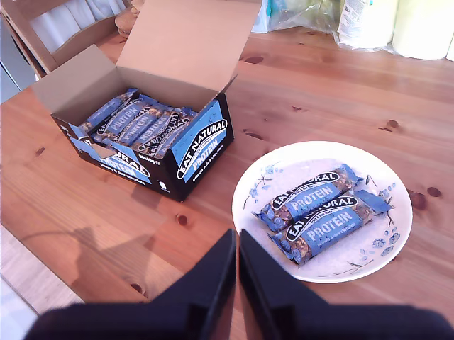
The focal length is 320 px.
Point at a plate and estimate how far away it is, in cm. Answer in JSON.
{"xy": [397, 241], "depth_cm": 31.8}
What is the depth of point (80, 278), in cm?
39.2
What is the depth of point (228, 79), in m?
0.449
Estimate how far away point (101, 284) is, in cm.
38.2
